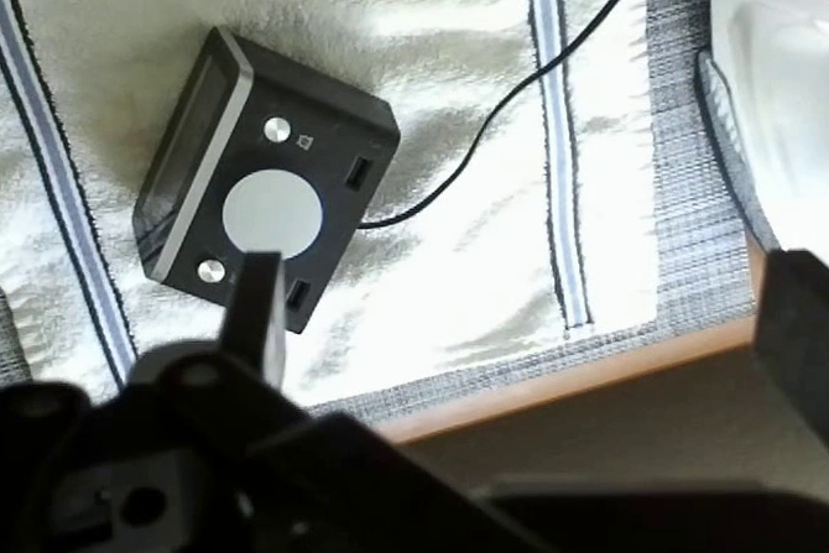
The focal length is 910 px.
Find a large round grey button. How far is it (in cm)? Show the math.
Location: (270, 204)
Endpoints: (224, 205), (321, 219)
Size in the image = sqrt((321 - 224)**2 + (219 - 205)**2) = 98 px
Actual size ~ 3.8 cm
Depth = focal length * actual size / size in the image = 910 * 3.8 / 98 = 35.3 cm
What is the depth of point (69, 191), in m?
0.411
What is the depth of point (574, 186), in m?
0.443
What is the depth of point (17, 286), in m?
0.424
